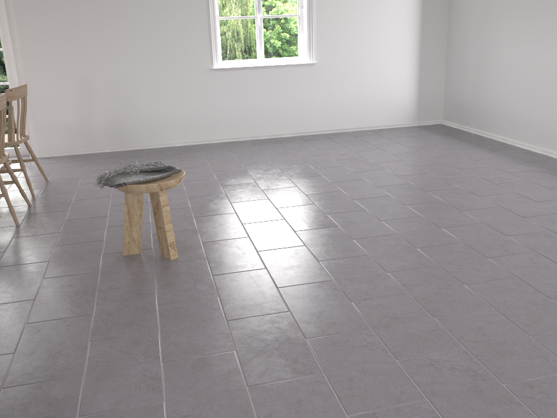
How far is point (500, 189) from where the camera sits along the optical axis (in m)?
4.32

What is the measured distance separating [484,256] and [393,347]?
1132 mm

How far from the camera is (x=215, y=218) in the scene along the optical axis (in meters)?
3.90

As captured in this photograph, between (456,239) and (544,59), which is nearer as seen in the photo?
(456,239)

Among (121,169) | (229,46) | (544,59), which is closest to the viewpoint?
(121,169)

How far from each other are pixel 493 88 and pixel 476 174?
1732 mm

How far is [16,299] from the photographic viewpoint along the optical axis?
9.22 feet

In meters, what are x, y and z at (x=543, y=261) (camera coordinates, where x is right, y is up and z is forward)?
(1.46, -0.28, 3.04)

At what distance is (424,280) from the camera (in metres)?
2.86

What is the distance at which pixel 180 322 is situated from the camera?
2534 millimetres

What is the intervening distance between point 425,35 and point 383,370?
5.49m

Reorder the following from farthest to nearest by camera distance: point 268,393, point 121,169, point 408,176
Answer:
point 408,176
point 121,169
point 268,393

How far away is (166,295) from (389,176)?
103 inches

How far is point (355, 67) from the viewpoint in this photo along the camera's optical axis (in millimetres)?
6602

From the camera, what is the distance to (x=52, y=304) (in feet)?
8.99

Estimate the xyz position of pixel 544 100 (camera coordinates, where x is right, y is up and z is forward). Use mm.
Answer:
(2545, 1042, 5266)

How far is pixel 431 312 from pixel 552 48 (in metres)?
3.69

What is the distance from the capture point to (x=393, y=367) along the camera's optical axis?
2.16 metres

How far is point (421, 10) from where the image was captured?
6589 mm

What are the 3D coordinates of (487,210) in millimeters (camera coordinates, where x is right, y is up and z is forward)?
(1461, -8, 3866)

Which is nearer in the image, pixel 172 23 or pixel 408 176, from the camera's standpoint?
pixel 408 176

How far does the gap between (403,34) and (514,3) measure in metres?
1.40

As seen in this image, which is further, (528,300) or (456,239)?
(456,239)
